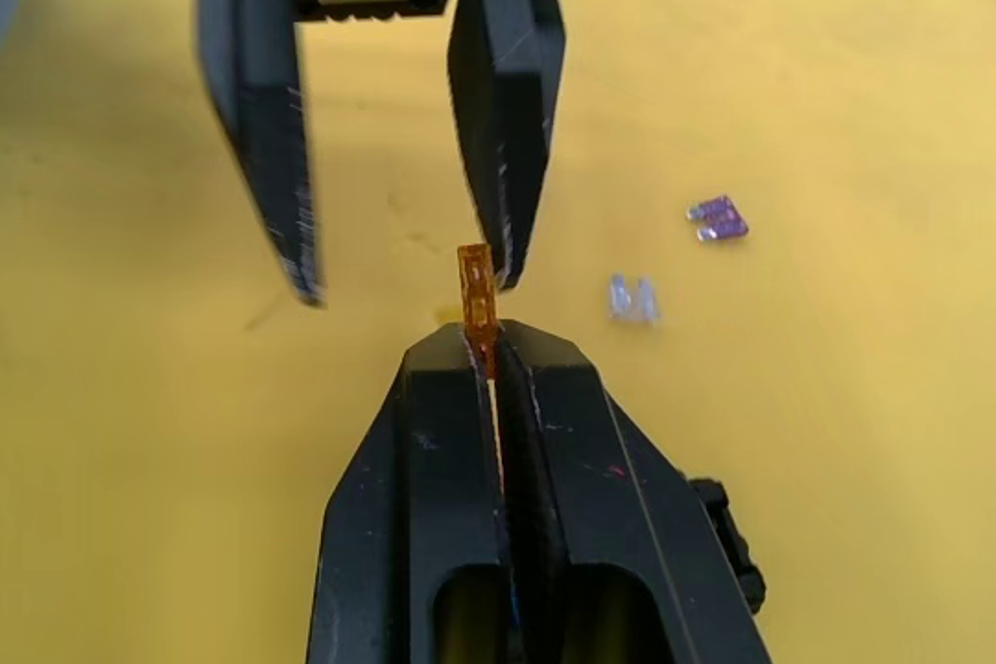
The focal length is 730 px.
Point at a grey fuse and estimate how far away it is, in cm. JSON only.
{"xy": [633, 297], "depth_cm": 25.9}
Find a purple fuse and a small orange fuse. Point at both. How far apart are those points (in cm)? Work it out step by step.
Purple fuse: at (716, 227), depth ≈ 28.0 cm
Small orange fuse: at (473, 286), depth ≈ 10.0 cm
Gap across the image ≈ 11.1 cm
Depth gap = 28.0 - 10.0 = 18.0 cm
Straight-line distance = √(gap across the image² + depth gap²) = √(11.1² + 18.0²) = 21.1 cm
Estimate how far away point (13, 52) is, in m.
0.291
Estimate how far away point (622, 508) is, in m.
0.064
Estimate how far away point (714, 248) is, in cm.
27.7
